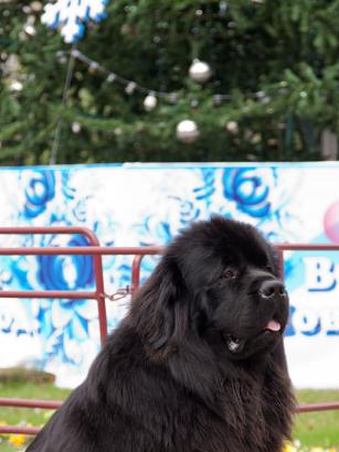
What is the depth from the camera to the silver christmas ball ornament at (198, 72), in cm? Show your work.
Opposite edges: (190, 65), (210, 77)
True span across the view ~ 29.9 cm
Span in the image = sqrt((210 - 190)**2 + (77 - 65)**2) = 23 px
Focal length ~ 1180 px
Distance from the camera = focal length * true span / span in the image = 1180 * 29.9 / 23 = 1534.0 cm
